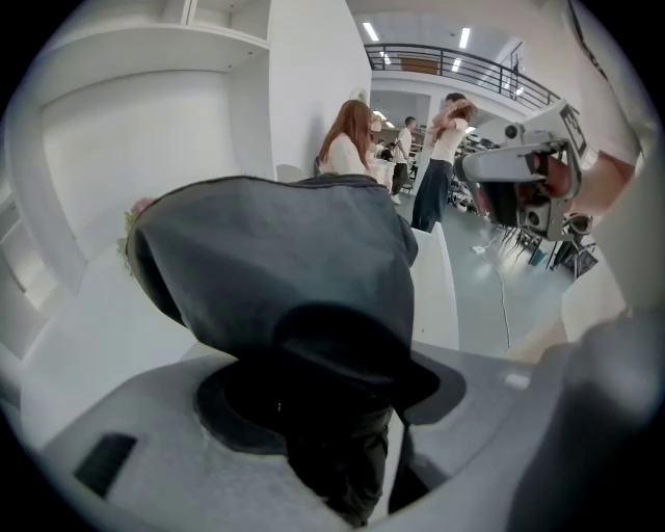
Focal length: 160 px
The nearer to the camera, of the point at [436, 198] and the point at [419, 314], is the point at [419, 314].
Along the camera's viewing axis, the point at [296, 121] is 76.2 cm out.
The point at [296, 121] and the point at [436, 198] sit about 143.8 cm from each other.
